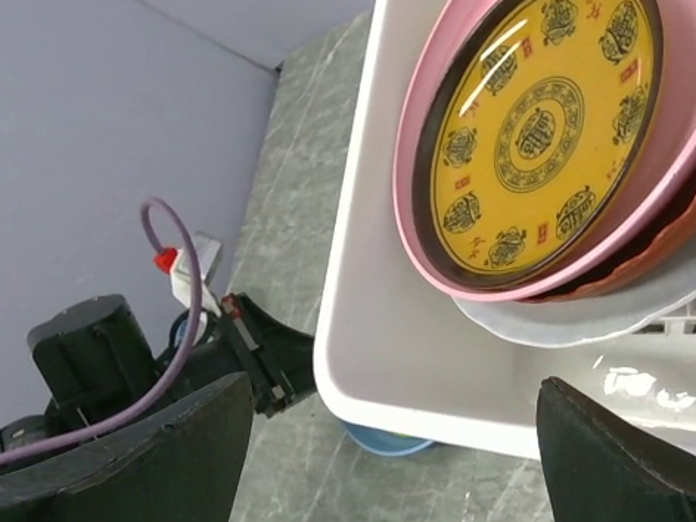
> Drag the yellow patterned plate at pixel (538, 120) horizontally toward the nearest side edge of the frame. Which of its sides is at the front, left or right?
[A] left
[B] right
B
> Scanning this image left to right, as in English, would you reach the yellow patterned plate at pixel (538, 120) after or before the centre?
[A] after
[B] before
A
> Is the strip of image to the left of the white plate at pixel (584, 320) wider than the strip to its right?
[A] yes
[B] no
A
